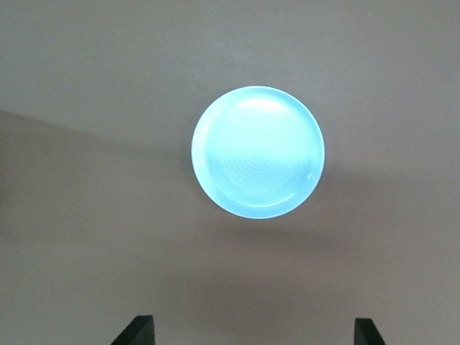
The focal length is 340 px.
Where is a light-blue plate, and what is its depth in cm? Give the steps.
Pixel: (257, 140)
Endpoints: (192, 152), (324, 152)
Apparent size = 324 − 192 = 132 px
Actual size ≈ 18.6 cm
Depth = focal length × actual size / apparent size = 340 × 18.6 / 132 = 47.9 cm
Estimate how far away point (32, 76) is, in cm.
46.1
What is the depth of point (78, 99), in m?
0.470
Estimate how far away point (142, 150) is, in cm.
48.9
